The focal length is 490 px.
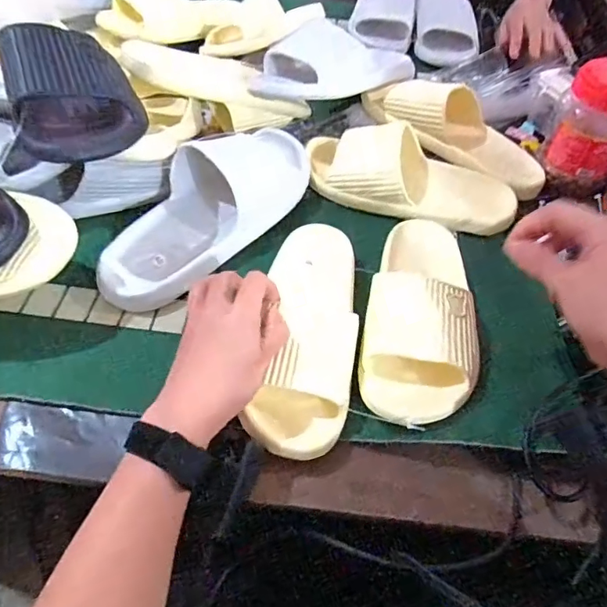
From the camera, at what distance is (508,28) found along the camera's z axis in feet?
2.57

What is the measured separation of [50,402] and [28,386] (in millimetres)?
26

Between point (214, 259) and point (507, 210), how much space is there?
13.28 inches

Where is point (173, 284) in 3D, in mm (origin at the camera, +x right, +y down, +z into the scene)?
(-125, -18, 477)

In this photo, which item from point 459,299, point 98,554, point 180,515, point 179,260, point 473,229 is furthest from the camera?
point 473,229

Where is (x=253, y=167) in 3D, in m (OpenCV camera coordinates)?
(-0.051, -0.139, 0.506)

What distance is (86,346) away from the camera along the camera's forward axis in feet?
1.48

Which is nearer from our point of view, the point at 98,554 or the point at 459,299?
the point at 98,554

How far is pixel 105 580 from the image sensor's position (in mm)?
308

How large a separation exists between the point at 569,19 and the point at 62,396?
1013 mm

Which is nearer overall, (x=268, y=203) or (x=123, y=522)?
(x=123, y=522)

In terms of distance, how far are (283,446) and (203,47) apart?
1.952 ft

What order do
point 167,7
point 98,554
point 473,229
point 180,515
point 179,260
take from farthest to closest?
point 167,7 → point 473,229 → point 179,260 → point 180,515 → point 98,554

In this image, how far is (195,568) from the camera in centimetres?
34.0

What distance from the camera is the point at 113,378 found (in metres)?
0.43

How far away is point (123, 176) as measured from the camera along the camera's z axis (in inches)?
20.99

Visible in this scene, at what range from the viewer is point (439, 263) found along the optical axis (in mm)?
494

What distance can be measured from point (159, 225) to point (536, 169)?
1.513 feet

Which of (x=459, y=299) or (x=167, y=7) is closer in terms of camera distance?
(x=459, y=299)

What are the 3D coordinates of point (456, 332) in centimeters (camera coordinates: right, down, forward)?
(13.1, 2.4, 41.4)

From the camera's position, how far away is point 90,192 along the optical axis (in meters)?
0.52

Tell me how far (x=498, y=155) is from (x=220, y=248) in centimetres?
38.1

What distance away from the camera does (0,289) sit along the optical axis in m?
0.42
